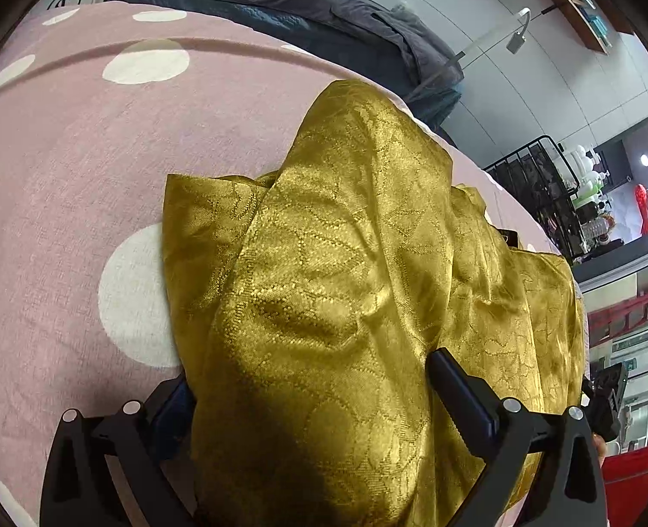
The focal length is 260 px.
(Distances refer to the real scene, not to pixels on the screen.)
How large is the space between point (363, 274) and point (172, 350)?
0.085 m

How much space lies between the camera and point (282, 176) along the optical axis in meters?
0.090

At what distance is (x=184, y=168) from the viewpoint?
0.123 m

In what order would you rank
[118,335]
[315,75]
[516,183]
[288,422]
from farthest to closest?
[516,183], [315,75], [118,335], [288,422]

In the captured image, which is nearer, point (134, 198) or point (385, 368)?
point (385, 368)

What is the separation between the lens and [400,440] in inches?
2.71

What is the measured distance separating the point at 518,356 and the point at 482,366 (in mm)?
38

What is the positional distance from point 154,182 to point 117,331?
0.249 feet

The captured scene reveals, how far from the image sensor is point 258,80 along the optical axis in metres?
0.179

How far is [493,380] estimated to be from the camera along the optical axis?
0.355ft

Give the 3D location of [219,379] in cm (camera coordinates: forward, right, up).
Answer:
(6.7, -3.1, -3.4)

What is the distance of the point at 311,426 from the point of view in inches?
2.44

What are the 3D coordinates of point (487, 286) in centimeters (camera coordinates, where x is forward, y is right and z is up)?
(13.2, 9.5, -1.3)

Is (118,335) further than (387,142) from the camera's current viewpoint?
No

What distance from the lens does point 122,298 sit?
0.290 feet

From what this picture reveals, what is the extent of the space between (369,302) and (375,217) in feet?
0.113

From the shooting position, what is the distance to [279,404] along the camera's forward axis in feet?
0.209

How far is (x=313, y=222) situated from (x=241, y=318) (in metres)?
0.037

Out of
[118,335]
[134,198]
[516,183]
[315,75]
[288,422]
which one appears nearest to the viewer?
[288,422]

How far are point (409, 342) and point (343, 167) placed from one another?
0.072 m

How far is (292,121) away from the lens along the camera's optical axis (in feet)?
0.595

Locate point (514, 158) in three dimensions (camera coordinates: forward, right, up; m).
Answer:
(0.969, 0.927, 0.525)
